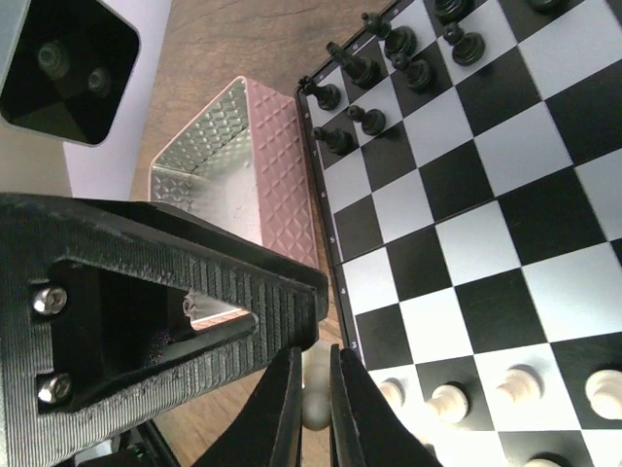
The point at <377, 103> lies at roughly 227 millimetres from the camera.
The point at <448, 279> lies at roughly 183 millimetres from the camera.
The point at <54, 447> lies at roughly 86 millimetres from the camera.
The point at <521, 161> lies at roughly 165 millimetres from the camera.
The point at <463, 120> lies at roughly 187 millimetres from the camera.
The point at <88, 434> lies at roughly 88 millimetres from the camera.
